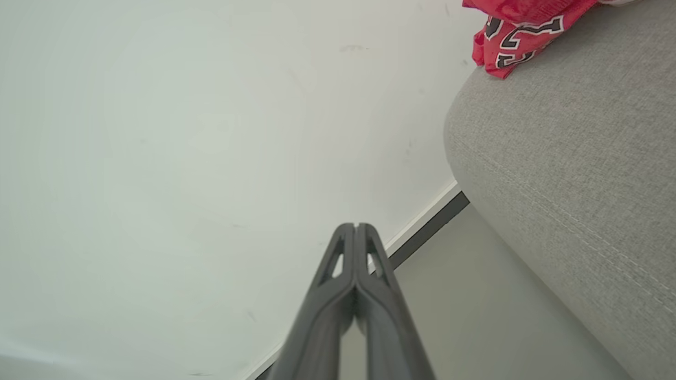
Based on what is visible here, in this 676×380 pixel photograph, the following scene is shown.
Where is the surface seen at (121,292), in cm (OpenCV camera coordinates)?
(-50.8, 24.1, 80.0)

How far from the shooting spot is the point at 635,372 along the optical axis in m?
0.201

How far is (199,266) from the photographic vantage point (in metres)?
0.789

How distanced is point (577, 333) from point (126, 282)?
90.4cm

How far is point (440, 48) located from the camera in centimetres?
62.7

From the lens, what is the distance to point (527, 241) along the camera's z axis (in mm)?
282

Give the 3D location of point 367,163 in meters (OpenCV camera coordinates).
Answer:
(0.063, -0.055, 0.716)

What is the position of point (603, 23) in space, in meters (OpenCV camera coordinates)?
(0.207, -0.131, 0.251)

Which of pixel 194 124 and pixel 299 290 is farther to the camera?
pixel 299 290

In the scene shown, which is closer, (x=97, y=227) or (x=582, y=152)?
(x=582, y=152)

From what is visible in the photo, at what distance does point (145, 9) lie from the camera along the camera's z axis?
56.6cm

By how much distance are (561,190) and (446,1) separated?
488 mm

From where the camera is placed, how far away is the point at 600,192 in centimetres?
20.4

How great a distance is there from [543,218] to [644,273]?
8.4 centimetres

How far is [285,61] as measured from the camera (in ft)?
2.023

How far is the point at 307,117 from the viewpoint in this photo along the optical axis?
66.2 cm

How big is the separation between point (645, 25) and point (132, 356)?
3.816 ft

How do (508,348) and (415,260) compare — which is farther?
(415,260)

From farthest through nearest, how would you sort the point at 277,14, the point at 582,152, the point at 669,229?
the point at 277,14 > the point at 582,152 > the point at 669,229

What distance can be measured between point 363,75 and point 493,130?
14.34 inches

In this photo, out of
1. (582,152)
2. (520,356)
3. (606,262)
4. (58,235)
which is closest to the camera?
(606,262)

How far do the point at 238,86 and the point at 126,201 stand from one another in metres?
0.334

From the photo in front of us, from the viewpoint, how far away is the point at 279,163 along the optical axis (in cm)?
69.8
